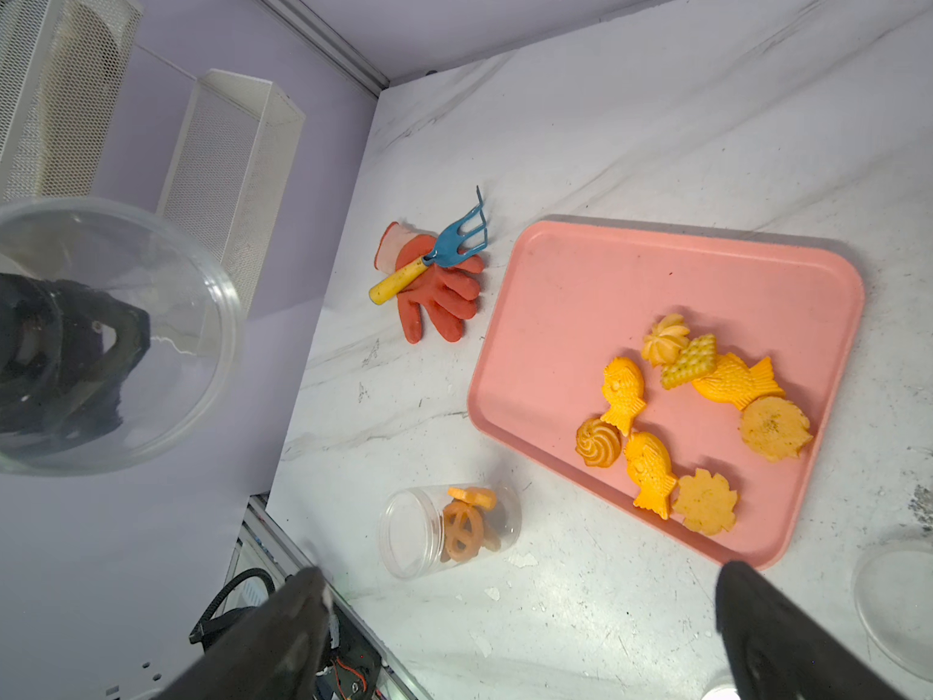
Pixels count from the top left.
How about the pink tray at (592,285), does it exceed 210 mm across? yes
